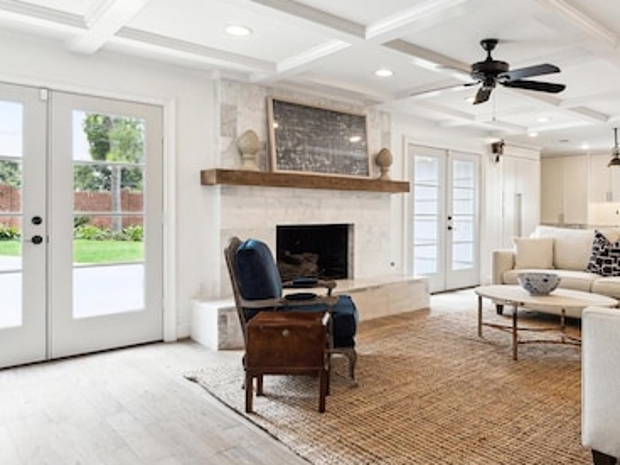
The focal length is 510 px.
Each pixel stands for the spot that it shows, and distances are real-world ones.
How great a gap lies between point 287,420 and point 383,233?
3436 mm

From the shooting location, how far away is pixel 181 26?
363cm

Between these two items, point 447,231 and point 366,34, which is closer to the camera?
point 366,34

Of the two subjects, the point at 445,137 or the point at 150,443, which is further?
the point at 445,137

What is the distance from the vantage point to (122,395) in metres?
3.29

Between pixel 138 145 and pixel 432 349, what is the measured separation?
288 centimetres

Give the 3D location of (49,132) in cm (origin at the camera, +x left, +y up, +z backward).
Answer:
(184, 73, -404)

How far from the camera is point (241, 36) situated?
3788 mm

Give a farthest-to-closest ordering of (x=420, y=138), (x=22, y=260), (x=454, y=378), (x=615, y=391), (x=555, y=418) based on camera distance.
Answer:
(x=420, y=138), (x=22, y=260), (x=454, y=378), (x=555, y=418), (x=615, y=391)

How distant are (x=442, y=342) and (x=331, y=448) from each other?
195 cm

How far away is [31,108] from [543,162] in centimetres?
841

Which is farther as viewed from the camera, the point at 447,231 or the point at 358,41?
the point at 447,231

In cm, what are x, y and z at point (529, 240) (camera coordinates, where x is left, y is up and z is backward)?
(-246, -9, -535)

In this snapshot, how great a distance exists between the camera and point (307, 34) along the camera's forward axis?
12.0ft

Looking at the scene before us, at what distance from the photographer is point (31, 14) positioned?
11.3 feet

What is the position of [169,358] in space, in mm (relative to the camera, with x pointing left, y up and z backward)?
(1022, -944, -4062)

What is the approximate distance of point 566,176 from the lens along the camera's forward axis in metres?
8.91

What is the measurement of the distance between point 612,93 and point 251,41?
11.8 feet

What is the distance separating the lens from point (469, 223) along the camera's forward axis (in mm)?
7128

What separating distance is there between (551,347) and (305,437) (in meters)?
2.33

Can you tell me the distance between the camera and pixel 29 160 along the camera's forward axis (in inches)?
157

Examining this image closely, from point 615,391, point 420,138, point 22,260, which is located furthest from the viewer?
point 420,138

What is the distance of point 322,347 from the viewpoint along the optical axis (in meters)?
2.84
